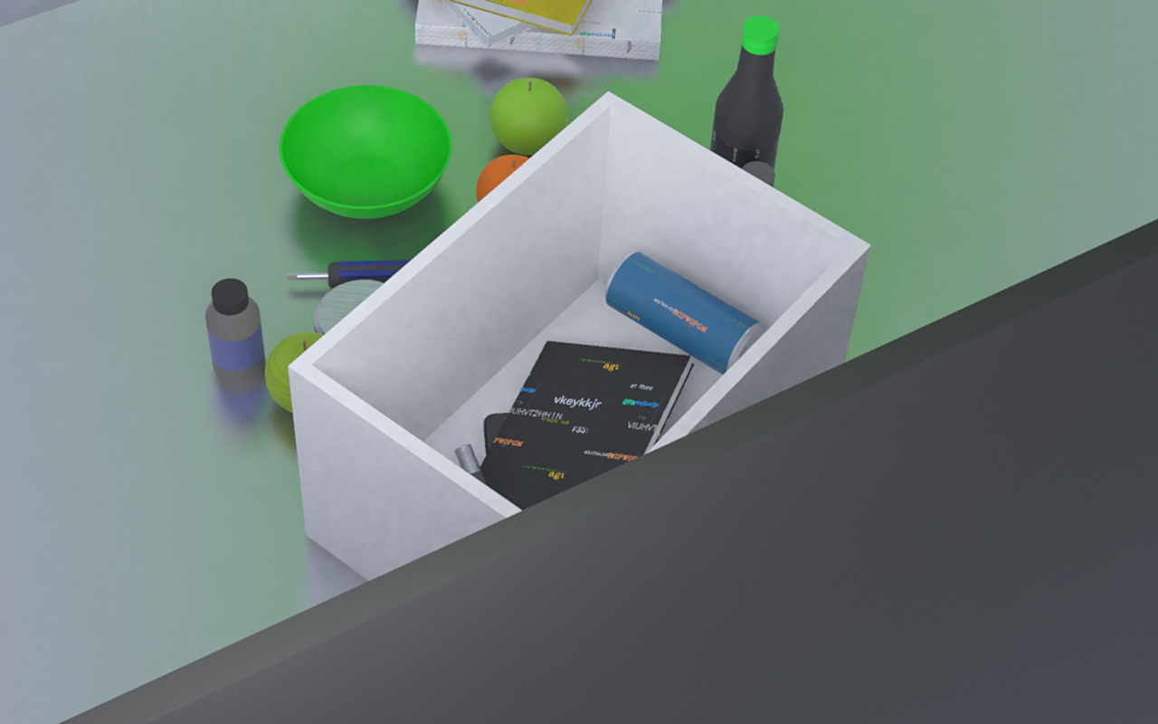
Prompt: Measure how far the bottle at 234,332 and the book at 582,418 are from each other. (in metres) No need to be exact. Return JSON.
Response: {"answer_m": 0.3}

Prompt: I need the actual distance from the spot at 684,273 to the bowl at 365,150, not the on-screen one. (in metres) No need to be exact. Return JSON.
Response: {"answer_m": 0.4}

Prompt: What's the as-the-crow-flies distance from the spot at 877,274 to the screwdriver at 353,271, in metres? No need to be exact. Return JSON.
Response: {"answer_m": 0.5}

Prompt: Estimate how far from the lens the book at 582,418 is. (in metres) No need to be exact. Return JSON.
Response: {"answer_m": 1.7}

